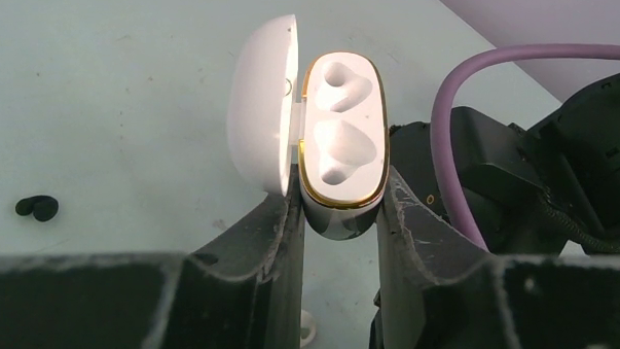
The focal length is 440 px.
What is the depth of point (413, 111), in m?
0.590
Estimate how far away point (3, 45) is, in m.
0.433
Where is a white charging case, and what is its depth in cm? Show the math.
Pixel: (324, 119)
Opposite edges: (233, 81), (386, 171)
Apparent size = √((386 - 233)² + (171 - 81)²) = 178 px
Actual size ≈ 4.3 cm
Depth = focal length · actual size / apparent size = 440 · 4.3 / 178 = 10.6 cm
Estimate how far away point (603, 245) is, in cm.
20.1
